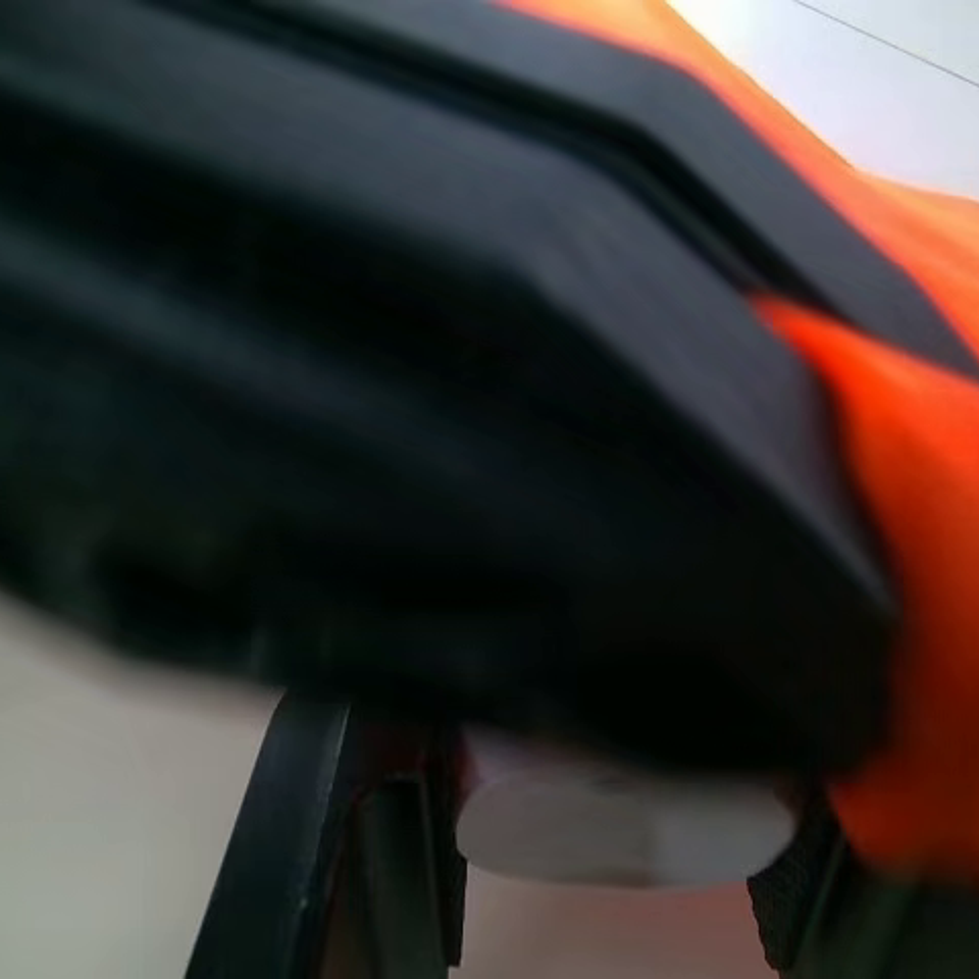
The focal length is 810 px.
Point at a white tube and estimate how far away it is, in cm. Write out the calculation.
Location: (623, 825)
Endpoints: (467, 800), (781, 852)
Size in the image = √((781 - 467)² + (852 - 800)²) = 318 px
Actual size ≈ 2.7 cm
Distance from the camera = focal length × actual size / size in the image = 810 × 2.7 / 318 = 6.9 cm
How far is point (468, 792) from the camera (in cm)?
6.4
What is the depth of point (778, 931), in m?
0.072
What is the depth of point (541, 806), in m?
0.065
